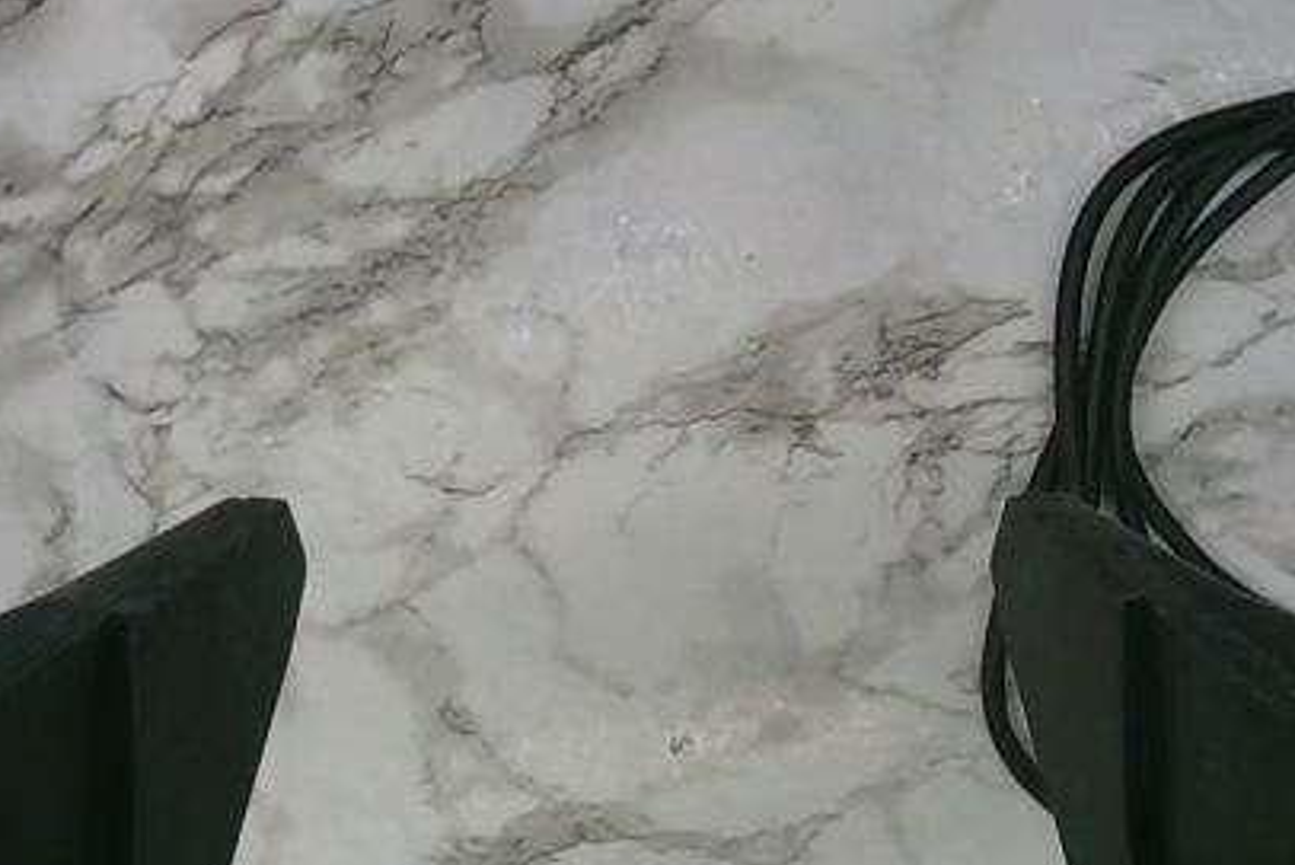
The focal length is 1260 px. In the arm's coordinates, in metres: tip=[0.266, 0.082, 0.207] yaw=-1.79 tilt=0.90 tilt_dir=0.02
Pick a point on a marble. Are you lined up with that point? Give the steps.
Marble: pixel (547, 164)
Going straight down, the gripper lands at: (879, 428)
Error right in the picture: about -0.094 m
Error up in the picture: about 0.075 m
Picture right, in the arm's axes = (cos(yaw), sin(yaw)) = (cos(-1.79), sin(-1.79)) = (-0.217, -0.976)
Picture up, in the arm's axes = (-sin(yaw), cos(yaw)) = (0.976, -0.217)
Move = error right * picture right + error up * picture up = -0.094 * (-0.217, -0.976) + 0.075 * (0.976, -0.217) = (0.094, 0.075) m
Target = tip + move = (0.266, 0.082) + (0.094, 0.075) = (0.360, 0.157) m
Distance to move = sqrt(0.094^2 + 0.075^2) = 0.120 m
Lined up (within 0.02 m)? 0.120 >= 0.02, so no
